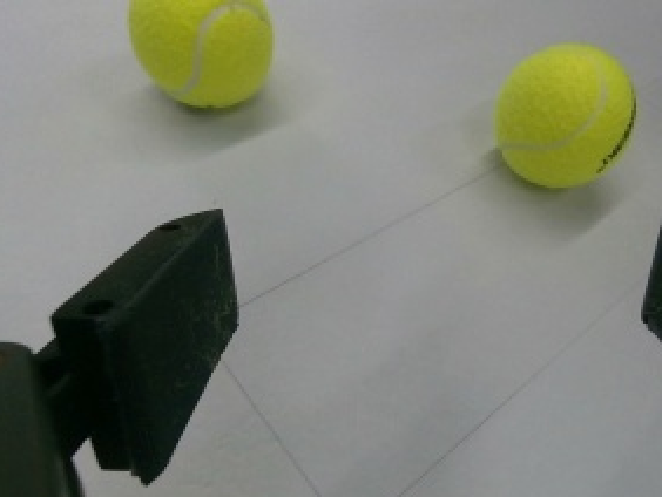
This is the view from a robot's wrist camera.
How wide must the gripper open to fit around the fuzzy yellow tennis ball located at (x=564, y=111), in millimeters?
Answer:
61 millimeters
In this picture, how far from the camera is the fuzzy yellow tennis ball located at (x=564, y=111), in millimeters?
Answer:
216 millimeters
